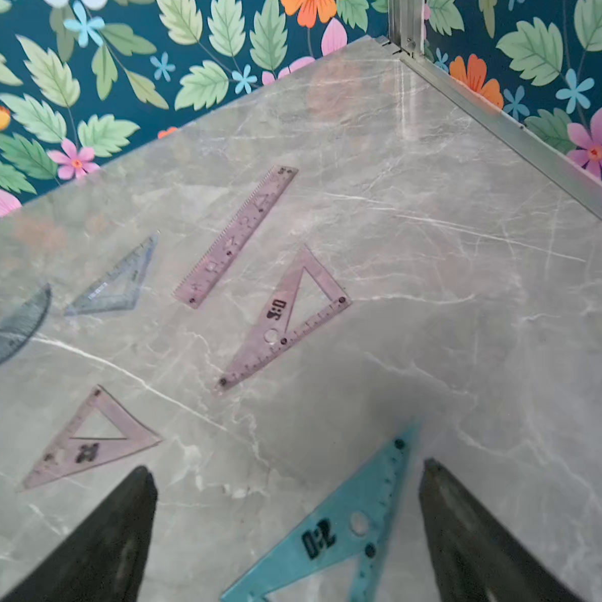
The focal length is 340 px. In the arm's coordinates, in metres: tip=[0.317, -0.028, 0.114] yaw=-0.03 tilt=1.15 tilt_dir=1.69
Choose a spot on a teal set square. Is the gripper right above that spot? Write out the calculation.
Teal set square: pixel (381, 483)
Going straight down, the gripper lands at: (344, 524)
Error right in the image ≈ 0.021 m
Error up in the image ≈ 0.016 m
Image right, in the arm's axes = (cos(yaw), sin(yaw)) = (cos(-0.03), sin(-0.03)) = (1.000, -0.030)
Image up, in the arm's axes = (-sin(yaw), cos(yaw)) = (0.030, 1.000)
Move = error right · image right + error up · image up = 0.021 · (1.000, -0.030) + 0.016 · (0.030, 1.000) = (0.021, 0.015) m
New position = tip + move = (0.317, -0.028) + (0.021, 0.015) = (0.338, -0.013) m
Distance to move = √(0.021² + 0.015²) = 0.026 m
Lined up (within 0.02 m)? 0.026 ≥ 0.02, so no
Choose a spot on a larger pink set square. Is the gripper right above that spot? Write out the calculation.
Larger pink set square: pixel (273, 323)
Going straight down, the gripper lands at: (344, 524)
Error right in the image ≈ -0.037 m
Error up in the image ≈ 0.116 m
Image right, in the arm's axes = (cos(yaw), sin(yaw)) = (cos(-0.03), sin(-0.03)) = (1.000, -0.030)
Image up, in the arm's axes = (-sin(yaw), cos(yaw)) = (0.030, 1.000)
Move = error right · image right + error up · image up = -0.037 · (1.000, -0.030) + 0.116 · (0.030, 1.000) = (-0.034, 0.117) m
New position = tip + move = (0.317, -0.028) + (-0.034, 0.117) = (0.283, 0.089) m
Distance to move = √((-0.034)² + 0.117²) = 0.122 m
Lined up (within 0.02 m)? 0.122 ≥ 0.02, so no
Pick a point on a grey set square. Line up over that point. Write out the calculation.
Grey set square: pixel (105, 302)
Going straight down, the gripper lands at: (344, 524)
Error right in the image ≈ -0.202 m
Error up in the image ≈ 0.165 m
Image right, in the arm's axes = (cos(yaw), sin(yaw)) = (cos(-0.03), sin(-0.03)) = (1.000, -0.030)
Image up, in the arm's axes = (-sin(yaw), cos(yaw)) = (0.030, 1.000)
Move = error right · image right + error up · image up = -0.202 · (1.000, -0.030) + 0.165 · (0.030, 1.000) = (-0.197, 0.171) m
New position = tip + move = (0.317, -0.028) + (-0.197, 0.171) = (0.120, 0.143) m
Distance to move = √((-0.197)² + 0.171²) = 0.261 m
Lined up to begin with (within 0.02 m)? 0.261 ≥ 0.02, so no
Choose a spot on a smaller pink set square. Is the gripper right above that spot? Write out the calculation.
Smaller pink set square: pixel (86, 451)
Going straight down, the gripper lands at: (344, 524)
Error right in the image ≈ -0.176 m
Error up in the image ≈ 0.043 m
Image right, in the arm's axes = (cos(yaw), sin(yaw)) = (cos(-0.03), sin(-0.03)) = (1.000, -0.030)
Image up, in the arm's axes = (-sin(yaw), cos(yaw)) = (0.030, 1.000)
Move = error right · image right + error up · image up = -0.176 · (1.000, -0.030) + 0.043 · (0.030, 1.000) = (-0.175, 0.048) m
New position = tip + move = (0.317, -0.028) + (-0.175, 0.048) = (0.142, 0.020) m
Distance to move = √((-0.175)² + 0.048²) = 0.181 m
Lined up (within 0.02 m)? 0.181 ≥ 0.02, so no
